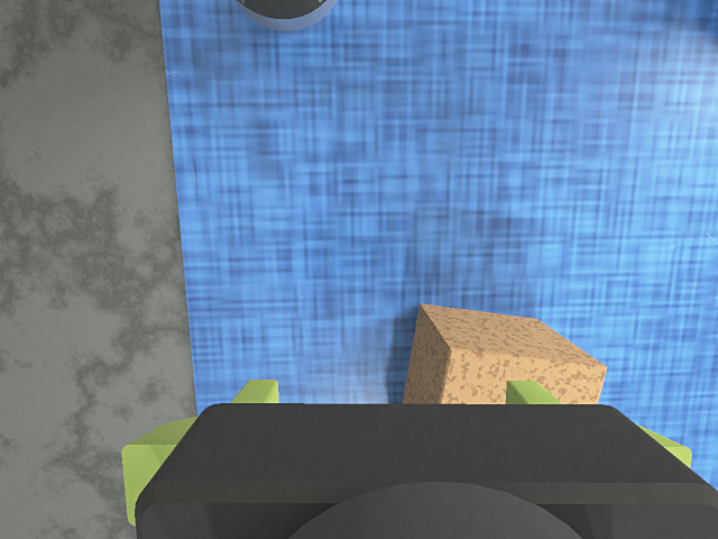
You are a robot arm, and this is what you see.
1. The point at [635, 389]: nearer than 77 mm to the end effector's fingertips?
No
2. The point at [187, 405]: nearer than 200 mm to the end effector's fingertips?
Yes
3. The point at [260, 90]: nearer than 80 mm to the end effector's fingertips?
No
